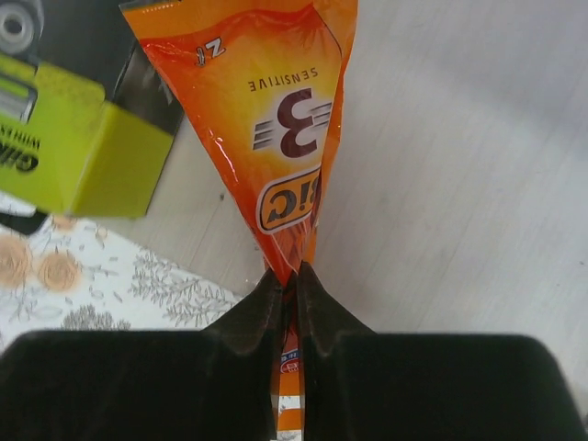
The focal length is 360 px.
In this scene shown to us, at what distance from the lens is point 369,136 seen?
0.561ft

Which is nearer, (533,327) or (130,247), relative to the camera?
(533,327)

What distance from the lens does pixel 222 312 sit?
244mm

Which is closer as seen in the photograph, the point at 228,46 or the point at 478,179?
the point at 228,46

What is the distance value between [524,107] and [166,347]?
0.620 ft

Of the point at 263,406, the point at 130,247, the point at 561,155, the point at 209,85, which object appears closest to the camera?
the point at 263,406

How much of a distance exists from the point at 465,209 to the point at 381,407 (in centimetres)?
15.7

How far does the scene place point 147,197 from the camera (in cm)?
17.3

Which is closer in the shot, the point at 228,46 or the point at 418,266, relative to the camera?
the point at 228,46

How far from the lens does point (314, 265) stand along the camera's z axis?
0.571 ft

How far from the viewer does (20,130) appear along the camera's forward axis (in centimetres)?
13.0

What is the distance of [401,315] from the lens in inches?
6.73

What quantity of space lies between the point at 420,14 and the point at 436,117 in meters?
0.049

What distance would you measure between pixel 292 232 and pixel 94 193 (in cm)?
7.7

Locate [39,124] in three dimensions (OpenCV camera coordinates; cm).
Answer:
(-9.2, -3.6, 12.9)

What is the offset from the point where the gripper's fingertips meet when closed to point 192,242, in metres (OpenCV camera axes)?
(-0.049, -0.010, 0.030)

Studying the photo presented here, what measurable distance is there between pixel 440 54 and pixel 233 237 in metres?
0.131

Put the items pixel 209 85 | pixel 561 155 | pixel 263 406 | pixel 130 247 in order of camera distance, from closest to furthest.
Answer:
1. pixel 263 406
2. pixel 209 85
3. pixel 561 155
4. pixel 130 247

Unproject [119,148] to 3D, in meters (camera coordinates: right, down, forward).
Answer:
(-0.066, -0.029, 0.136)

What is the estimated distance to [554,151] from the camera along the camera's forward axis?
16.5 cm

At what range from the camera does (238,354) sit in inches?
1.63

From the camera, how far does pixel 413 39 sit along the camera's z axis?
0.169m

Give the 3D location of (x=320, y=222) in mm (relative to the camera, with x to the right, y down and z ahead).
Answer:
(12, -1, 174)

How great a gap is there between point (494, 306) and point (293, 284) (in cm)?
10.9

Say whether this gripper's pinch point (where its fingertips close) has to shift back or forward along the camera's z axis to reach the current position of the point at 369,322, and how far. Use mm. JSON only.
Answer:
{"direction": "forward", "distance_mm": 23}

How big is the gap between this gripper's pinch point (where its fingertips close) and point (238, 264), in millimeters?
39

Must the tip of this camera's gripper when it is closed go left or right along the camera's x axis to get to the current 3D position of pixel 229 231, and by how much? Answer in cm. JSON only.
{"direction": "left", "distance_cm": 3.1}
